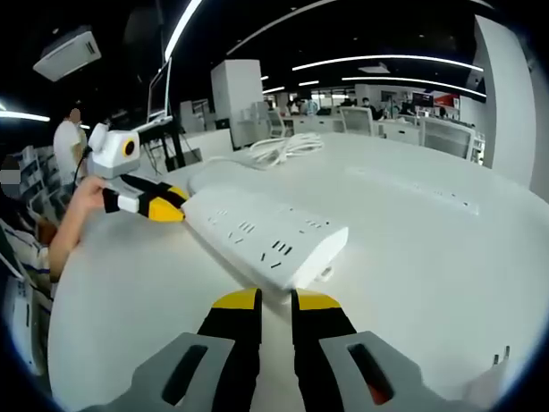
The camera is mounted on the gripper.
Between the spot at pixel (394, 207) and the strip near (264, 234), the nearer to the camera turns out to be the strip near (264, 234).
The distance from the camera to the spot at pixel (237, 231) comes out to 0.183 metres.
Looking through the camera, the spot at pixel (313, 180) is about 0.347 metres away.
